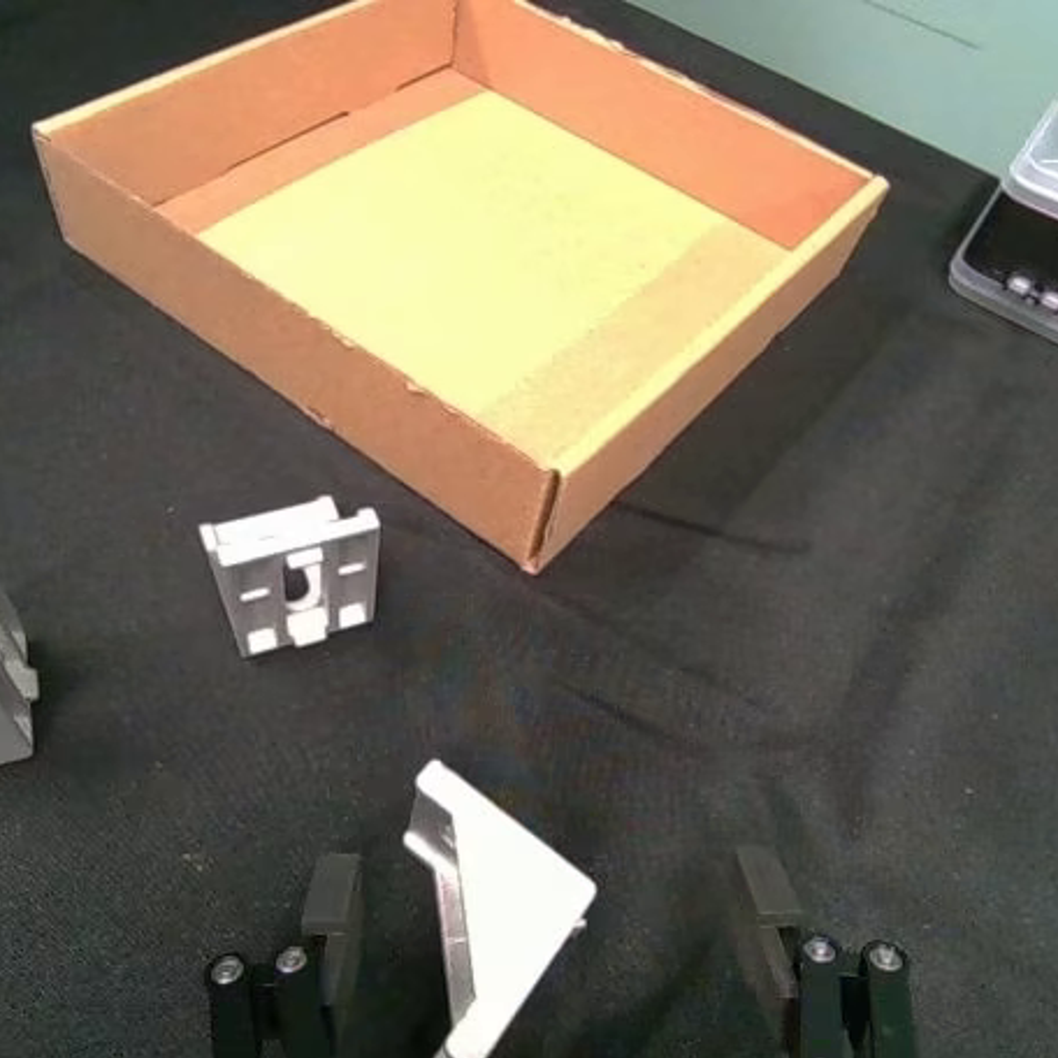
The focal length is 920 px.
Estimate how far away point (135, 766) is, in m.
0.202
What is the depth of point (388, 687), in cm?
22.2
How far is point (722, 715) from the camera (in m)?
0.229
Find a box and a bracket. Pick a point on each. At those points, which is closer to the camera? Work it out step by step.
Box: pixel (502, 244), depth ≈ 33.0 cm
Bracket: pixel (305, 590), depth ≈ 21.8 cm
Compare the depths: 21.8 < 33.0
Closer to the camera: bracket
